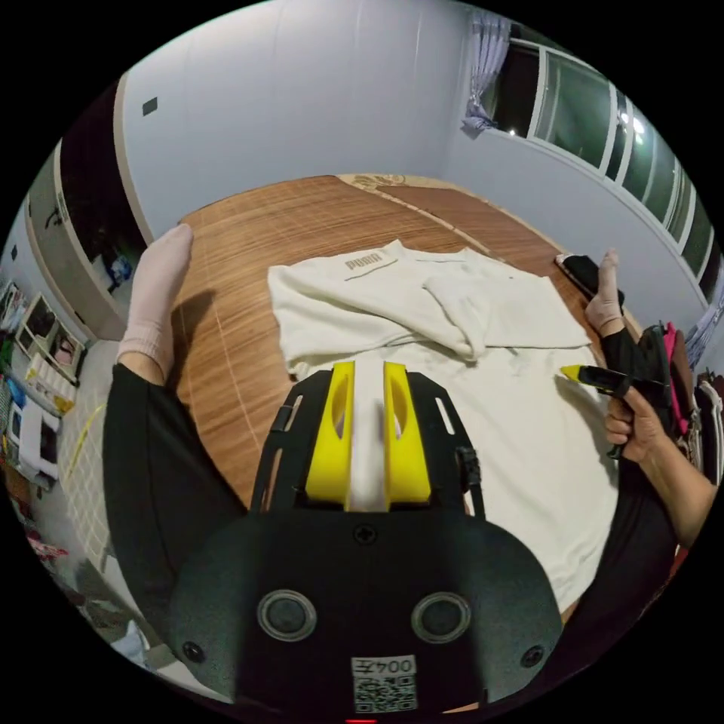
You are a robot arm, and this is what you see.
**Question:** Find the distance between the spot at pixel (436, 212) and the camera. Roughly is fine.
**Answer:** The camera is separated from the spot at pixel (436, 212) by 68 cm.

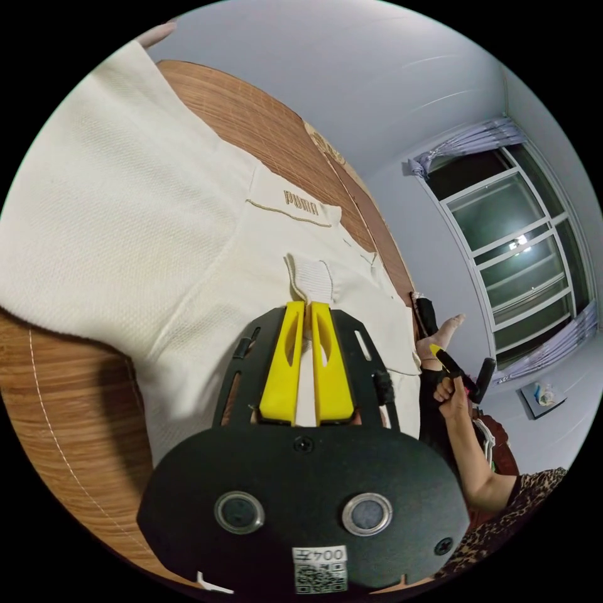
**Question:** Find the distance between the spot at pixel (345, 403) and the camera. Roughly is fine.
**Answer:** The camera is separated from the spot at pixel (345, 403) by 6 cm.

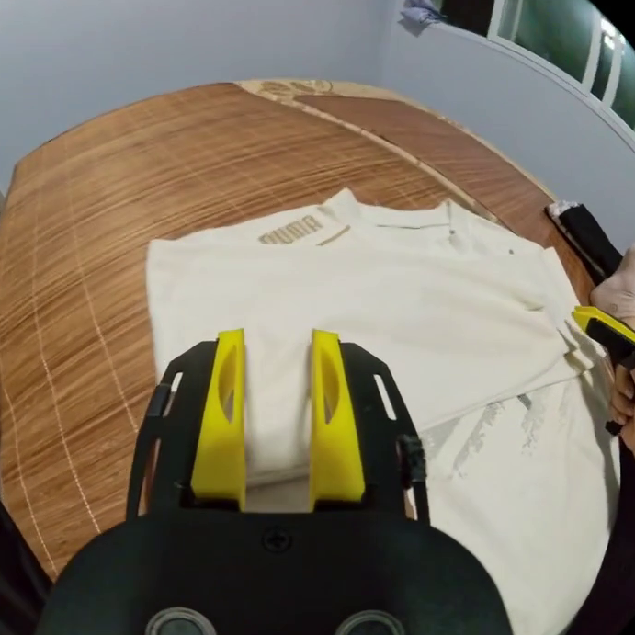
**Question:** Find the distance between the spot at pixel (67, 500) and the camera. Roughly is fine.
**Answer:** The camera is separated from the spot at pixel (67, 500) by 11 cm.

